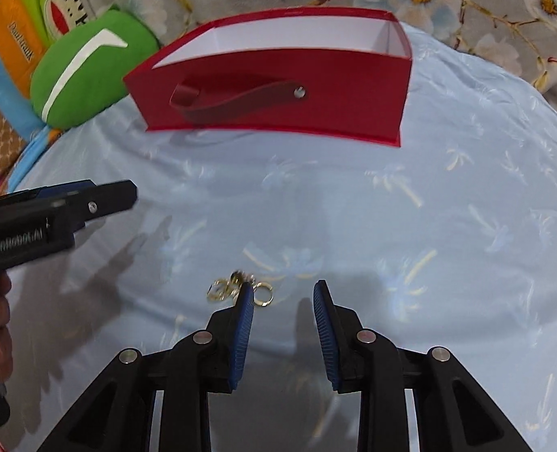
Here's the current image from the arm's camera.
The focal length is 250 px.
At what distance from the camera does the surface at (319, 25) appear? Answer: 31 cm
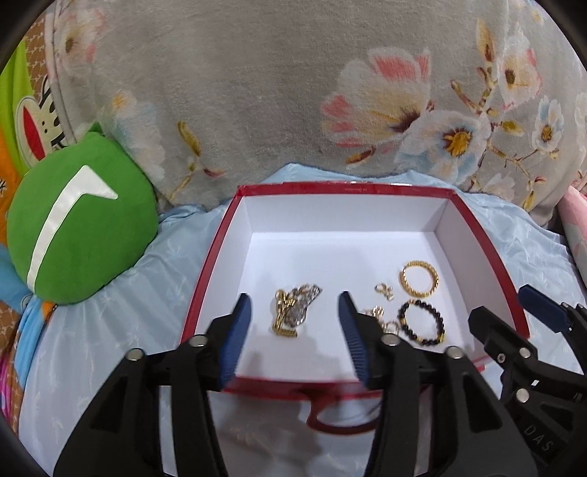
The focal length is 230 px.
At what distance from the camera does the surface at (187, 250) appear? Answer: 33 cm
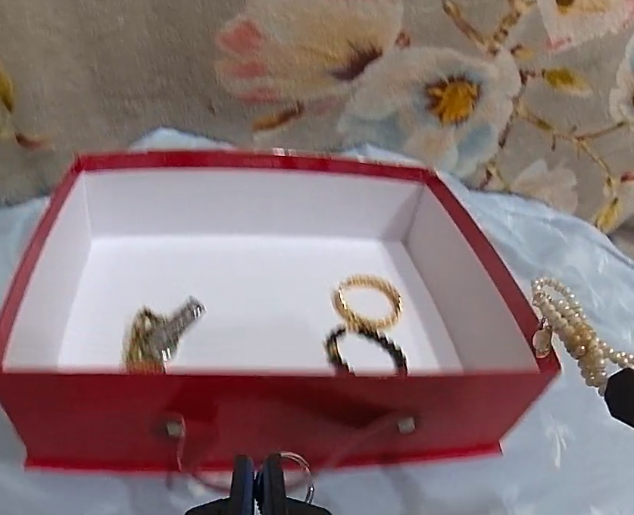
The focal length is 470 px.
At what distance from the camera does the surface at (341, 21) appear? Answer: 42 cm
